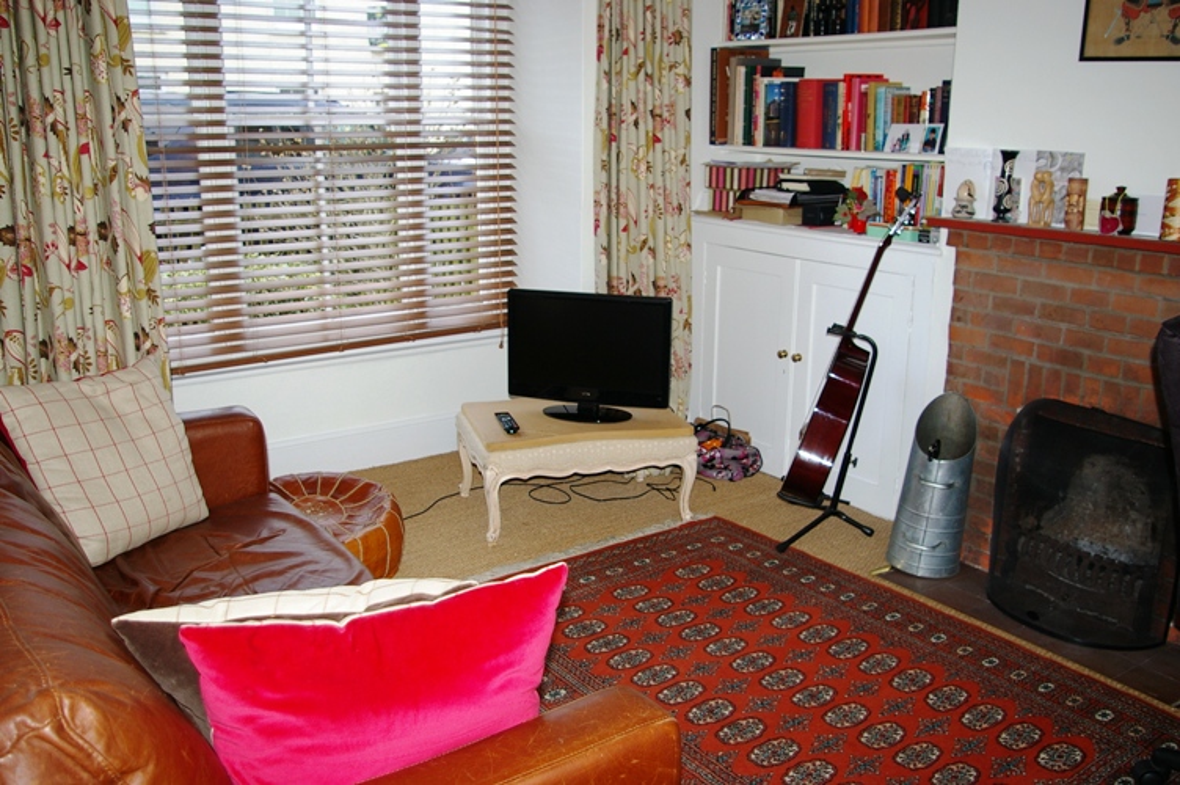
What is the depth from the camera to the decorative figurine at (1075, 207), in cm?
259.2
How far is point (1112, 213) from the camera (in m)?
2.528
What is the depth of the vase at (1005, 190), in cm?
274.5
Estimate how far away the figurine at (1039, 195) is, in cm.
266.4
